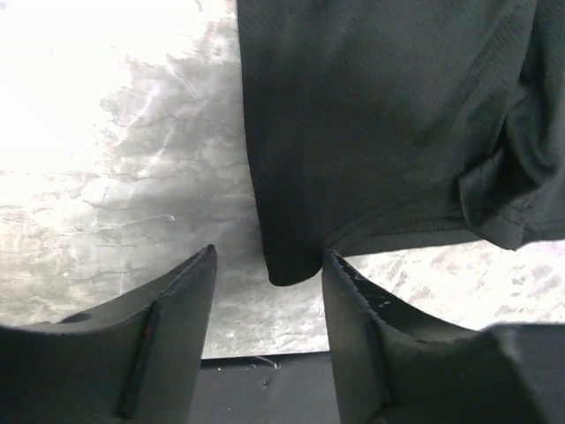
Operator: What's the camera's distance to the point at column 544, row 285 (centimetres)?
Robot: 24.9 centimetres
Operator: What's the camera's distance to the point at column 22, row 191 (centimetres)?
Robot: 11.7 centimetres
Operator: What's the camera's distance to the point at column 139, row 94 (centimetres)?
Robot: 11.5 centimetres
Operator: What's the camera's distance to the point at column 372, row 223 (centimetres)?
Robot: 16.8 centimetres
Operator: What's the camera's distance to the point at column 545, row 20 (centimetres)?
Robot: 13.6 centimetres
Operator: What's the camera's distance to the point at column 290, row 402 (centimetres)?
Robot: 21.2 centimetres
